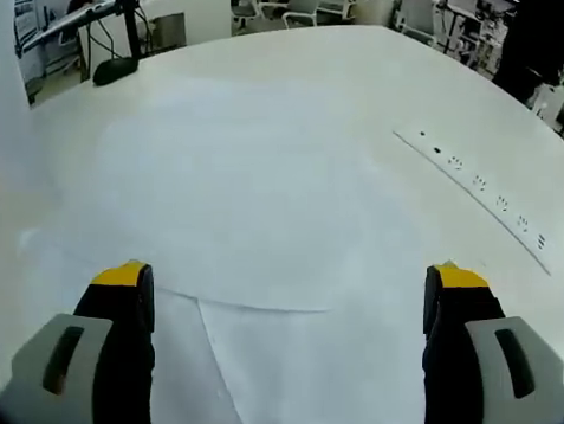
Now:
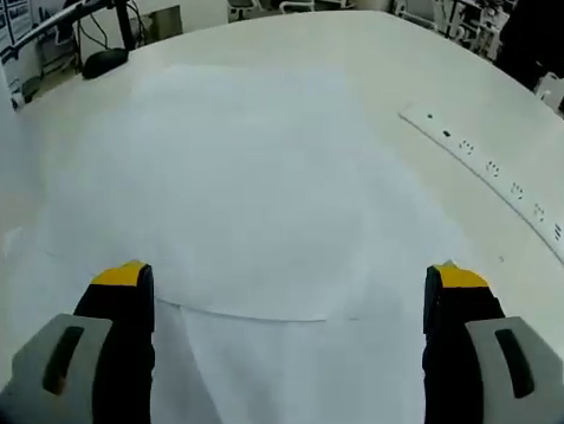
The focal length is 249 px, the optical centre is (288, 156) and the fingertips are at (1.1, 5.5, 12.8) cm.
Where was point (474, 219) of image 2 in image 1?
[459, 229]
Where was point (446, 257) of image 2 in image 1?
[445, 258]
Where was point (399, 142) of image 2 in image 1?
[392, 158]
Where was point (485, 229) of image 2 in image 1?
[469, 237]
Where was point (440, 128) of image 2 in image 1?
[431, 145]
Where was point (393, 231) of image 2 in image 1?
[384, 238]
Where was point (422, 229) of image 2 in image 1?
[410, 236]
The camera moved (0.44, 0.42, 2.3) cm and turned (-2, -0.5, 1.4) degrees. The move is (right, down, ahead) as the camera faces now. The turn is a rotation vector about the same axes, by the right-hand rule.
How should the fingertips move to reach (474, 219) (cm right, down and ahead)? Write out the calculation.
Match in image 1: (459, 229)
Lens distortion: too large to triangulate
Depth by eye ≈ 16.6 cm
Right of the camera ≈ 16.0 cm
Down from the camera ≈ 5.4 cm
Offset = (right, down, depth) − fingertips = (16.0, 5.4, 16.6) − (1.1, 5.5, 12.8) = (14.9, -0.1, 3.8) cm
Is that point where the fingertips would close? no
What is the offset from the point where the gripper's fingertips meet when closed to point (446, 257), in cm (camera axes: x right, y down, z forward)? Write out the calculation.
Match in image 1: (445, 258)
Lens distortion: too large to triangulate
Depth by eye ≈ 14.4 cm
Right of the camera ≈ 11.4 cm
Down from the camera ≈ 7.3 cm
Offset = (right, down, depth) − fingertips = (11.4, 7.3, 14.4) − (1.1, 5.5, 12.8) = (10.3, 1.8, 1.6) cm
Is that point where the fingertips would close? no
